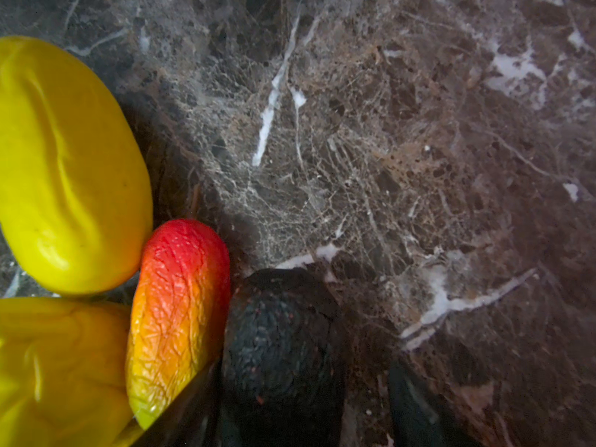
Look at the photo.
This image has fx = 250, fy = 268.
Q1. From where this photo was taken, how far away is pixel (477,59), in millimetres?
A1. About 129 mm.

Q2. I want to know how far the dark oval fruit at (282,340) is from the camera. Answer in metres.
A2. About 0.079 m.

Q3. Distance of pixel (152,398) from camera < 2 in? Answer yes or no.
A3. No.

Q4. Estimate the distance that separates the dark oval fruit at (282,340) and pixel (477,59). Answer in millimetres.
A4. About 158 mm.

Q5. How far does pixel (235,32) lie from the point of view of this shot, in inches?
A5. About 5.7 in.

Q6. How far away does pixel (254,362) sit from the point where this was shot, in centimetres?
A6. About 7.9 cm.

